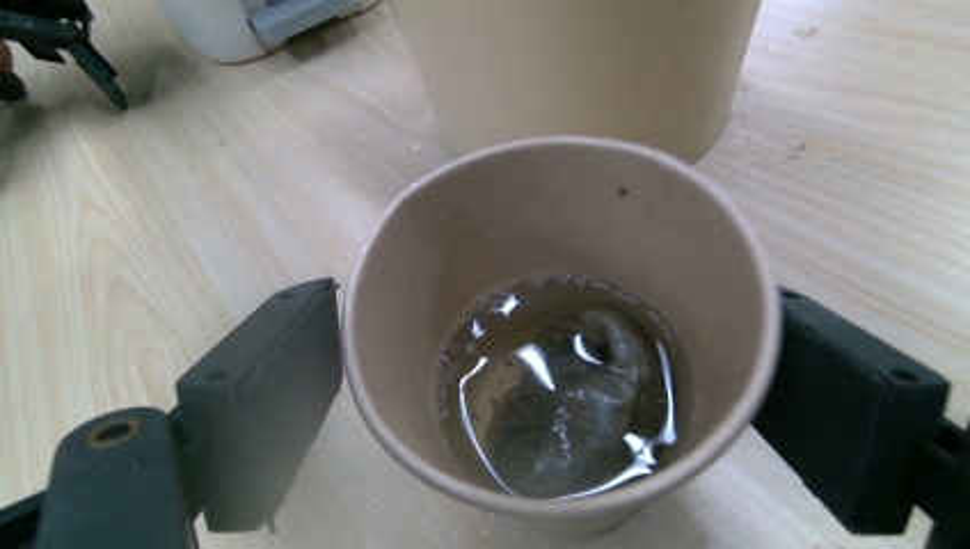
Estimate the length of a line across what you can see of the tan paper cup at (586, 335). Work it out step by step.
Physical span: about 6.6 cm
Endpoints: (361, 258), (761, 396)
Span in the image = sqrt((761 - 361)^2 + (396 - 258)^2) = 423 px
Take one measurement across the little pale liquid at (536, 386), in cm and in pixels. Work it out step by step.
Physical span: about 4.7 cm
Endpoints: (435, 386), (673, 386)
Span in the image = 673 - 435 = 238 px
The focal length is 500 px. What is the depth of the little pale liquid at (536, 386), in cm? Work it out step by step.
Distance from the camera = focal length * physical span / span in the image = 500 * 4.7 / 238 = 9.9 cm
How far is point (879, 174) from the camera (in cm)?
18.6
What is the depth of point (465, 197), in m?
0.112
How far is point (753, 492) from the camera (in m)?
0.131
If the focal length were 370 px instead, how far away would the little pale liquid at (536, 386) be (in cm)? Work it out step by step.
Distance from the camera = focal length * physical span / span in the image = 370 * 4.7 / 238 = 7.3 cm
